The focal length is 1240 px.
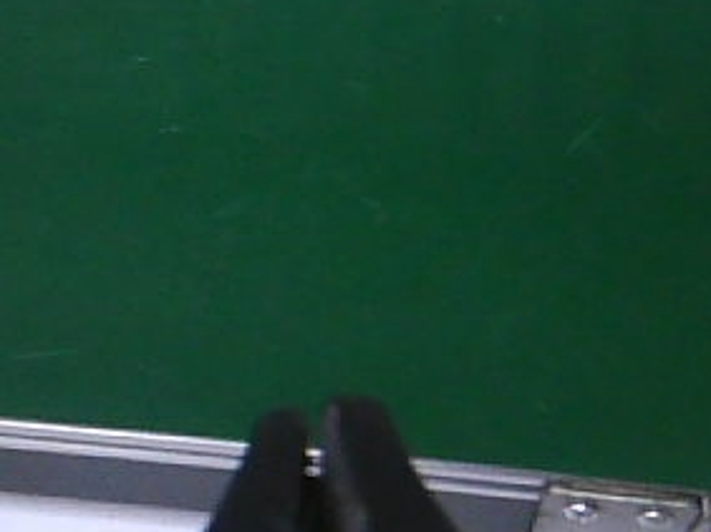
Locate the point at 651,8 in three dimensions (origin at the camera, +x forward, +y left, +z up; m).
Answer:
(0.320, -0.076, 0.066)

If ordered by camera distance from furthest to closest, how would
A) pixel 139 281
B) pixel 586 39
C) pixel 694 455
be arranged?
pixel 586 39, pixel 139 281, pixel 694 455

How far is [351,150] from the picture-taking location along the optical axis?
308mm

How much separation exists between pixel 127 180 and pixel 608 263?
0.12 m

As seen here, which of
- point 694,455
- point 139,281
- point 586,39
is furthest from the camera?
point 586,39

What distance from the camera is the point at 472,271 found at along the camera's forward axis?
0.967 feet

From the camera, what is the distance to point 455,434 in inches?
11.03

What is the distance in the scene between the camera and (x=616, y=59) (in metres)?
0.32

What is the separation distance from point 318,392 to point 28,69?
11.7cm

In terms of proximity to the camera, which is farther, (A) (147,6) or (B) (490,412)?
(A) (147,6)

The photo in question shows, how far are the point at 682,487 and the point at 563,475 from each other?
25 mm

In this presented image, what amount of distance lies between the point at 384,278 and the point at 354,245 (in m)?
0.01

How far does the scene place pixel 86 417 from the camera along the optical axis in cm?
28.5

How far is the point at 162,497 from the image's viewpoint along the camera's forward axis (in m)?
0.33

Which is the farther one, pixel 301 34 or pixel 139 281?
pixel 301 34

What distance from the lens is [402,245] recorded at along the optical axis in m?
0.30

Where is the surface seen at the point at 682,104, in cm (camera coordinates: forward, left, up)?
(30.9, -8.1, 4.0)

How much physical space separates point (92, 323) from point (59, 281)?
14 mm

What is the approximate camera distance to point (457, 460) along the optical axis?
0.28m

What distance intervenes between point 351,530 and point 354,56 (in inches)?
9.40

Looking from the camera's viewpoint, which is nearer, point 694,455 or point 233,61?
point 694,455

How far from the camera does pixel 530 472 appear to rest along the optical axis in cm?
27.7

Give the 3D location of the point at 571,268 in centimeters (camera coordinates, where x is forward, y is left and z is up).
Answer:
(29.4, -5.0, 0.0)
